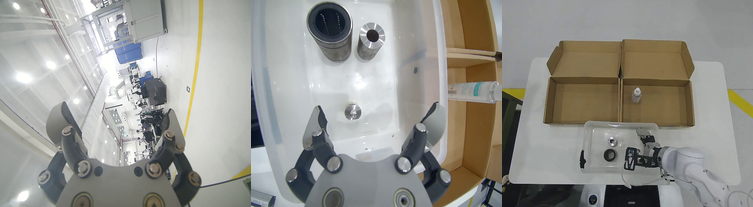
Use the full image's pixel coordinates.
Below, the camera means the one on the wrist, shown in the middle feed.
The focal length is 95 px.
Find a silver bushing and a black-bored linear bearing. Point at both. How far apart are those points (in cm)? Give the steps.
Silver bushing: pixel (370, 40), depth ≈ 14.6 cm
Black-bored linear bearing: pixel (330, 29), depth ≈ 13.6 cm
Gap across the image ≈ 6.2 cm
Depth gap = 14.6 − 13.6 = 1.0 cm
Straight-line distance = √(gap across the image² + depth gap²) = √(6.2² + 1.0²) = 6.3 cm
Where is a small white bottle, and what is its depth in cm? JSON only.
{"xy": [472, 92], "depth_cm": 16.7}
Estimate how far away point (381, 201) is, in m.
0.04
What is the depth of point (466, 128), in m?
0.26
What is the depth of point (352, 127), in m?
0.19
